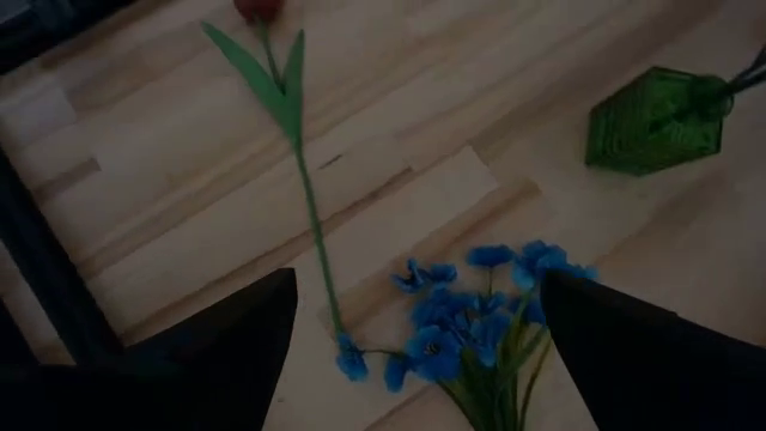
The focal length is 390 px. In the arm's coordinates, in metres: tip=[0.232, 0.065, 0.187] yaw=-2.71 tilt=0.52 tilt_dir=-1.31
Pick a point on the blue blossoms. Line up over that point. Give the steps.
Blue blossoms: at (473, 329)
Spot straight below the gripper: (376, 284)
Error right in the picture ≈ 0.068 m
Error up in the picture ≈ -0.032 m
Picture right, in the arm's axes = (cos(yaw), sin(yaw)) = (cos(-2.71), sin(-2.71)) = (-0.908, -0.418)
Picture up, in the arm's axes = (-sin(yaw), cos(yaw)) = (0.418, -0.908)
Move = error right × picture right + error up × picture up = 0.068 × (-0.908, -0.418) + (-0.032) × (0.418, -0.908) = (-0.075, 0.001) m
Target = tip + move = (0.232, 0.065) + (-0.075, 0.001) = (0.157, 0.066) m
Length of the move = √((-0.075)² + 0.001²) = 0.075 m
Lined up already (within 0.02 m)? 0.075 ≥ 0.02, so no
